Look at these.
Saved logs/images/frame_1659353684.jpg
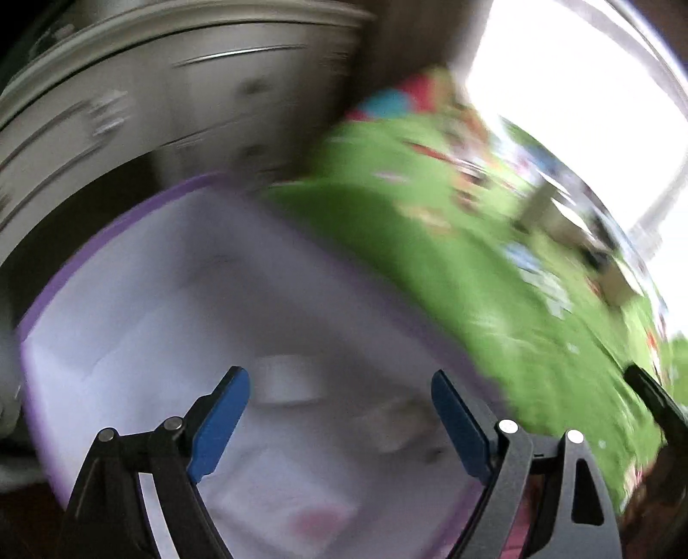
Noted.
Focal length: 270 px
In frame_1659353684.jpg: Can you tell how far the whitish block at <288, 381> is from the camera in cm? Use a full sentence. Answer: Seen from the camera, the whitish block at <288, 381> lies at a depth of 22.5 cm.
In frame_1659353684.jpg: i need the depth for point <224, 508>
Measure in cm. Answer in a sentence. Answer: The distance from the camera to point <224, 508> comes out to 15.0 cm.
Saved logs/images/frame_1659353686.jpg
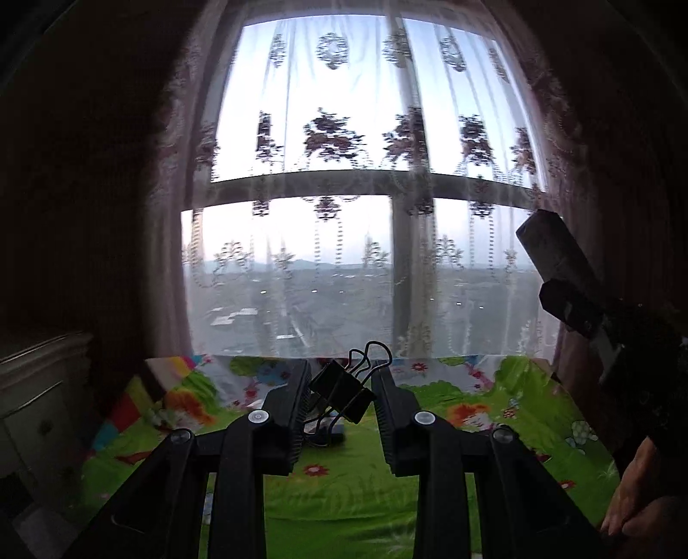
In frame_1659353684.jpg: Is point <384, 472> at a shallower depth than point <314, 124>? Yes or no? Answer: yes
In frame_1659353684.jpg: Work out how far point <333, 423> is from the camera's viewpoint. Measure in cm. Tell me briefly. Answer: Point <333, 423> is at a depth of 20.5 cm.
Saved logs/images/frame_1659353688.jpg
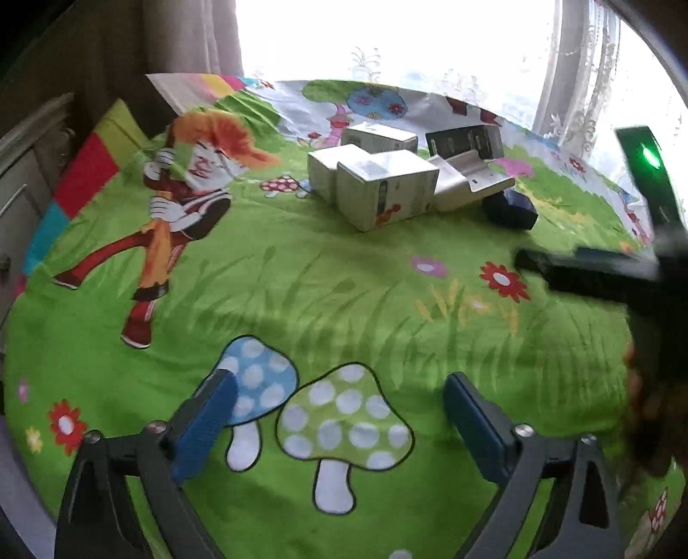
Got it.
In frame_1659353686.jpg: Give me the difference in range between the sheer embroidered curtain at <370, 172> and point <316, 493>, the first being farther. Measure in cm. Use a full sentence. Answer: With point <316, 493> set to zero depth, the sheer embroidered curtain at <370, 172> sits at 37.4 cm.
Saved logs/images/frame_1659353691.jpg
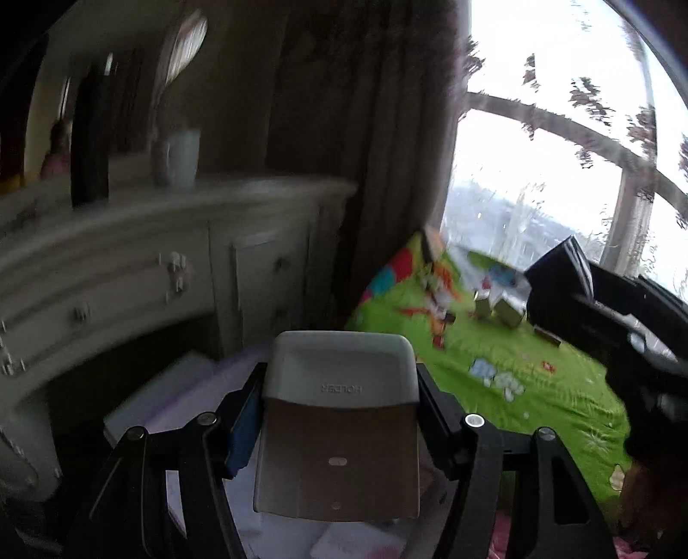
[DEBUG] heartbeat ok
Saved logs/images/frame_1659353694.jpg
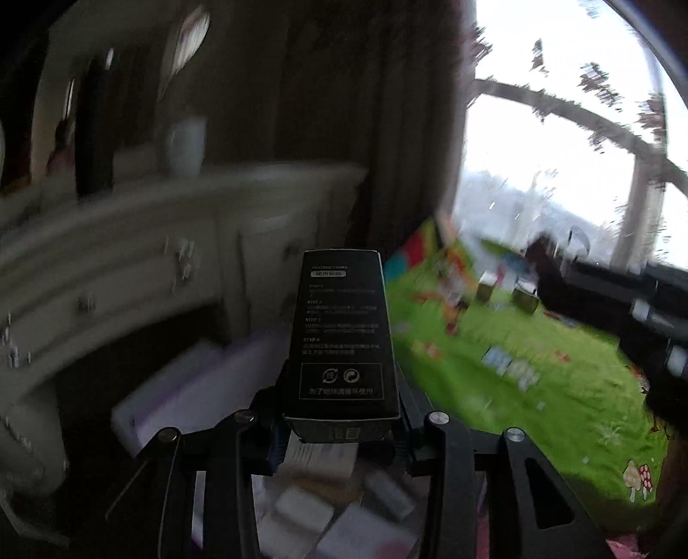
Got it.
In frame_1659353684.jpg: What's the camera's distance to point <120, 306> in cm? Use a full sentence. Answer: Seen from the camera, point <120, 306> lies at a depth of 20.1 cm.
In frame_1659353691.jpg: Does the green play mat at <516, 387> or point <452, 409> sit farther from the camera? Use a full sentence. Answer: Seen from the camera, of the green play mat at <516, 387> and point <452, 409> the further one is the green play mat at <516, 387>.
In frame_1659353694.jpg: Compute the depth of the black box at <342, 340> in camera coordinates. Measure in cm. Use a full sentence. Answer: The distance from the camera to the black box at <342, 340> is 9.8 cm.
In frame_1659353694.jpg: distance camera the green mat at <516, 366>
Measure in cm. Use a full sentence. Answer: From the lens, the green mat at <516, 366> is about 32.9 cm away.
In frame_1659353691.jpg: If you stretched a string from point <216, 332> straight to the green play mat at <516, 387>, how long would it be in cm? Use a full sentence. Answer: The vector from point <216, 332> to the green play mat at <516, 387> has a length of 52.1 cm.
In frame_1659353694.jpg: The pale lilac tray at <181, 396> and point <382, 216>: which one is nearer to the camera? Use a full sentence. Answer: Between the pale lilac tray at <181, 396> and point <382, 216>, the one closer to the camera is the pale lilac tray at <181, 396>.
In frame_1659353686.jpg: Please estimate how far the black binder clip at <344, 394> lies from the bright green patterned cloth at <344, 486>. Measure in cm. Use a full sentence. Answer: Taking depth into account, the black binder clip at <344, 394> and the bright green patterned cloth at <344, 486> are 31.5 cm apart.
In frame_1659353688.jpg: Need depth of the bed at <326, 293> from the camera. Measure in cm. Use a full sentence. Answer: Measured from the camera, the bed at <326, 293> is 15.1 cm away.
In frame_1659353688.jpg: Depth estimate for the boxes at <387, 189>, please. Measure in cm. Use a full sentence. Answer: Looking through the camera, the boxes at <387, 189> are about 16.4 cm away.
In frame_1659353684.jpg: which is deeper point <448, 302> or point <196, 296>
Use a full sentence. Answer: Of point <448, 302> and point <196, 296>, the one with the larger depth is point <196, 296>.
